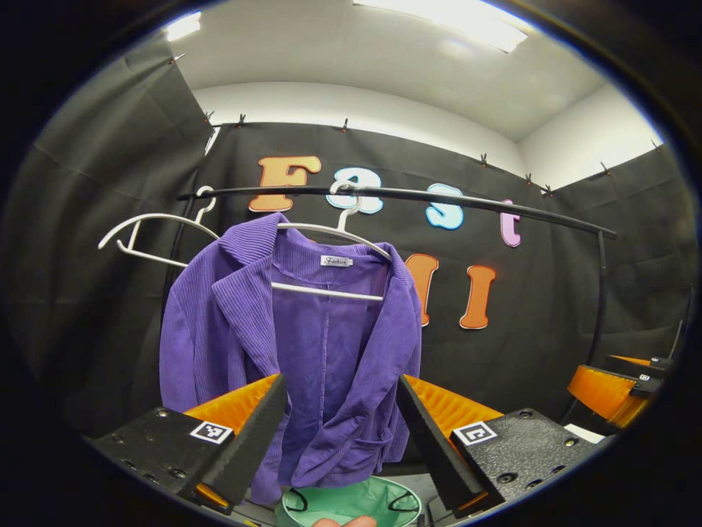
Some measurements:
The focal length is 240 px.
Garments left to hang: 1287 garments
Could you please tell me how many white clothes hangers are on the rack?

Two

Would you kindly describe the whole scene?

A purple corduroy jacket hangs on a white hanger from a black clothes rail, with an empty white hanger beside it. Behind it, colourful letters are fixed to black fabric covering the walls. Two gripper jaws with orange inner parts reach in from the bottom, and a green hamper sits below the jacket.

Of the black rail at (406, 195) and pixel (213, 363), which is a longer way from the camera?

the black rail at (406, 195)

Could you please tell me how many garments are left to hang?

1287 garments

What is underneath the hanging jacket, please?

A green, open-topped hamper

